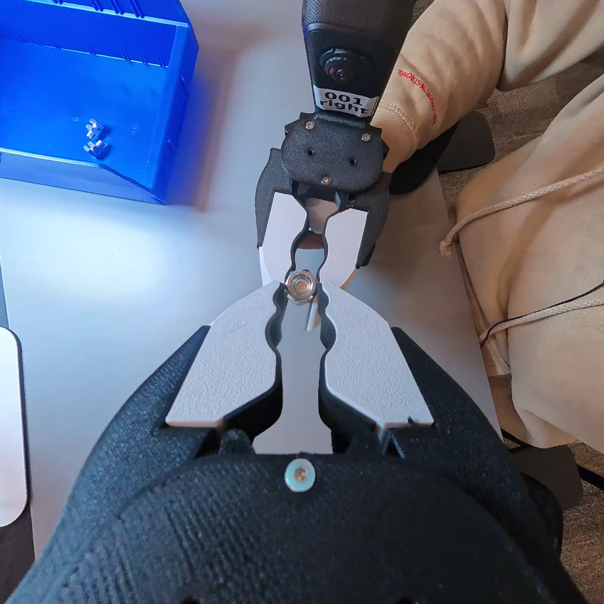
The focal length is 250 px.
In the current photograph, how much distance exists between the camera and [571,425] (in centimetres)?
23.1

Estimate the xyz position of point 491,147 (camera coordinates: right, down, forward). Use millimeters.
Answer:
(306, -250, 409)

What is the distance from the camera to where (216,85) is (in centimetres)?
33.4

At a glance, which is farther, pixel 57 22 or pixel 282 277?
pixel 57 22

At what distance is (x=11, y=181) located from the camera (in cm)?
32.1

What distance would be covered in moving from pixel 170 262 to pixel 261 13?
0.359 metres

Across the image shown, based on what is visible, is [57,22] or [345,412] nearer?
[345,412]

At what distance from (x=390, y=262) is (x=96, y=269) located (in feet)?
1.202

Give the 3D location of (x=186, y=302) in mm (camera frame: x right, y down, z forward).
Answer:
(-143, 1, 312)

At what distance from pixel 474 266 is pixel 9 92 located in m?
0.618

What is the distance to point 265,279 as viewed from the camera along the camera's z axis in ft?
0.588

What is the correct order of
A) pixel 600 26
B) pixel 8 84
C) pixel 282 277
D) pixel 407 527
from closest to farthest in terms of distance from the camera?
pixel 407 527, pixel 282 277, pixel 600 26, pixel 8 84

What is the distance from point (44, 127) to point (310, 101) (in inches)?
13.52

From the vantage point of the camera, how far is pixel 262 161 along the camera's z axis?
32.7cm

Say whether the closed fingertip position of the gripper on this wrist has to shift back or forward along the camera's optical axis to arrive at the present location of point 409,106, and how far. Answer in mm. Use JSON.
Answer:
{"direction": "forward", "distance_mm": 91}

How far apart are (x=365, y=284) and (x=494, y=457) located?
26.8 cm

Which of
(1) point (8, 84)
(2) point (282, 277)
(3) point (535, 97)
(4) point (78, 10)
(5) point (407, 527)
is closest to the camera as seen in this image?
(5) point (407, 527)

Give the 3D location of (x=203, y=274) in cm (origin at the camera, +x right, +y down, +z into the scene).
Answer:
(-12.2, -3.4, 31.5)

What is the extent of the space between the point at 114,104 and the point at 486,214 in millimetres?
466

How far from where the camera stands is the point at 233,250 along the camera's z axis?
318 millimetres

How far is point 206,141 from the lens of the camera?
1.077 feet

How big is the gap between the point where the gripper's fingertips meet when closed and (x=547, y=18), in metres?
0.321

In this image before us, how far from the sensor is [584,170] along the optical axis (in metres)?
0.207

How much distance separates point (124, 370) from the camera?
0.999 feet

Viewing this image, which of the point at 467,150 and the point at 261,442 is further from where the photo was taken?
the point at 467,150

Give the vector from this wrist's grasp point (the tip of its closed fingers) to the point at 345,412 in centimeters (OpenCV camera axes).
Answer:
(1.2, 3.8, -7.6)

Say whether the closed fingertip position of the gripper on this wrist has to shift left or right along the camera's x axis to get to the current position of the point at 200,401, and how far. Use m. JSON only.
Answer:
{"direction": "left", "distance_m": 0.027}
